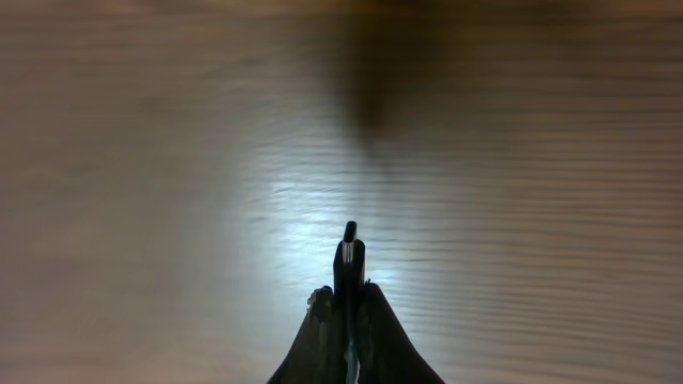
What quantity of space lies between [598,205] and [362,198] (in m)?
0.092

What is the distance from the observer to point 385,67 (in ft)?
0.407

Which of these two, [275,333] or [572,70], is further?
[275,333]

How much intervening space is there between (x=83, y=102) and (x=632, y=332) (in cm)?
25.5

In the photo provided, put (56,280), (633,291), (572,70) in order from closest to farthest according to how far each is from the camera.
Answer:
(572,70)
(633,291)
(56,280)

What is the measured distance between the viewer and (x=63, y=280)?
0.176 metres

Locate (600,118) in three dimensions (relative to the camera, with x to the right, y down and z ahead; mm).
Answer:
(94, -25, 123)

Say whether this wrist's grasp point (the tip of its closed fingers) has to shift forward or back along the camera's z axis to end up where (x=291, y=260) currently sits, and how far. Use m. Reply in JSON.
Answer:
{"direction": "forward", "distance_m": 0.063}

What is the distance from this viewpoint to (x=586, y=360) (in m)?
0.160

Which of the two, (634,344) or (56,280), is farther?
(56,280)

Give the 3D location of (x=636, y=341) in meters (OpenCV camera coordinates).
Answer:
(0.134, 0.068, 0.154)

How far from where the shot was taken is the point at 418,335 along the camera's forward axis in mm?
165

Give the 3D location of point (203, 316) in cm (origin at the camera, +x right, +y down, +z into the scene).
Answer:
(-6.9, 6.4, 17.5)

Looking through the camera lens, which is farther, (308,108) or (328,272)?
(328,272)

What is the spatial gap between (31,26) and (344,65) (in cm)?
12.1

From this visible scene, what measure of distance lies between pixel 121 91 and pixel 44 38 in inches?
1.32

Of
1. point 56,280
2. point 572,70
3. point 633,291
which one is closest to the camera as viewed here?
point 572,70

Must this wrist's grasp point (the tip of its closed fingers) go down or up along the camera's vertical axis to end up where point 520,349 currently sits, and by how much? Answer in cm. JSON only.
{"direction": "down", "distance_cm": 4.0}

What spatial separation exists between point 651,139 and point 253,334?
18.8 centimetres

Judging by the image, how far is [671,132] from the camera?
0.122 meters

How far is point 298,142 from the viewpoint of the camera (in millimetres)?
137

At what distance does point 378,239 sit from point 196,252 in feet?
0.277

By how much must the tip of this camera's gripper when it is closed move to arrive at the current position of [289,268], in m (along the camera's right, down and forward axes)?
(-0.022, 0.001, 0.064)

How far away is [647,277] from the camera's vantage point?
0.467 feet

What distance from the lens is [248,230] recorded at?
15.4cm

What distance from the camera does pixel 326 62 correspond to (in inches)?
4.94

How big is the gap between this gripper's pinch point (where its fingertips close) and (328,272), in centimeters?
6.3
